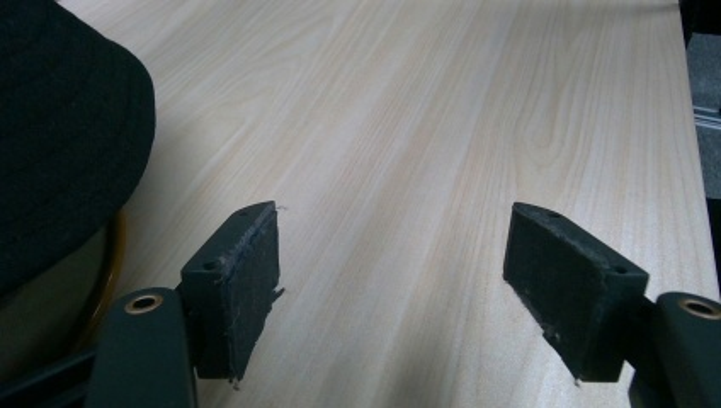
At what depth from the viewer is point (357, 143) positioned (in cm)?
19.9

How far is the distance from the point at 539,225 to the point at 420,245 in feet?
0.244

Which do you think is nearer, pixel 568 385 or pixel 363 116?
pixel 568 385

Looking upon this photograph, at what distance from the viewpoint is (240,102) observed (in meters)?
0.226

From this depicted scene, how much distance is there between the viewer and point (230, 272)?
0.236 ft

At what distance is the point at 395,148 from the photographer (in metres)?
0.195

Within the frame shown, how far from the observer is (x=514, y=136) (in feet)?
0.639

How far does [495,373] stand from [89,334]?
15.1cm

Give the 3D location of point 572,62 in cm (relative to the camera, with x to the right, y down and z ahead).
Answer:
(13.3, -9.0, 23.1)

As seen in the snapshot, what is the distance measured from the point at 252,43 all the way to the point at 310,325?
8.44 inches

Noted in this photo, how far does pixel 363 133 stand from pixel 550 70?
4.98 inches

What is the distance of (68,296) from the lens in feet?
0.505

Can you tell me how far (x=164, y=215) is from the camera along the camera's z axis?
0.177m

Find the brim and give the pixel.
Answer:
[58,145]

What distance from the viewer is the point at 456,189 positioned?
176 mm

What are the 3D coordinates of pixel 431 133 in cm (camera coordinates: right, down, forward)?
(3.8, -3.8, 20.0)

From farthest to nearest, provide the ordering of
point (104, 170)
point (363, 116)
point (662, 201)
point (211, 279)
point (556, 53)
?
point (556, 53)
point (363, 116)
point (662, 201)
point (104, 170)
point (211, 279)

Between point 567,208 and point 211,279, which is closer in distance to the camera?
point 211,279
